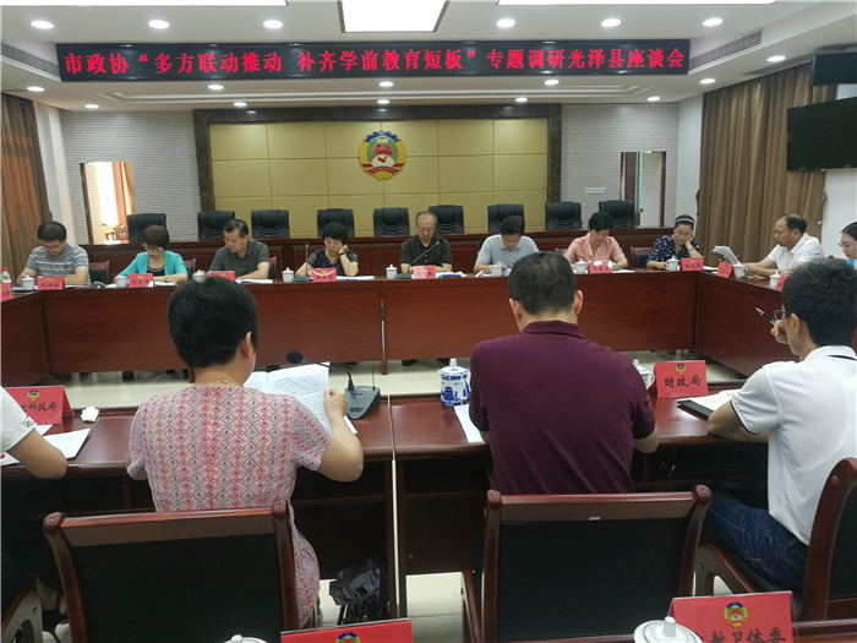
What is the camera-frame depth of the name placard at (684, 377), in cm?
215.9
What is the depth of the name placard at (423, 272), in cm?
526.7
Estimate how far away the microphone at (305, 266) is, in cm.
516.4
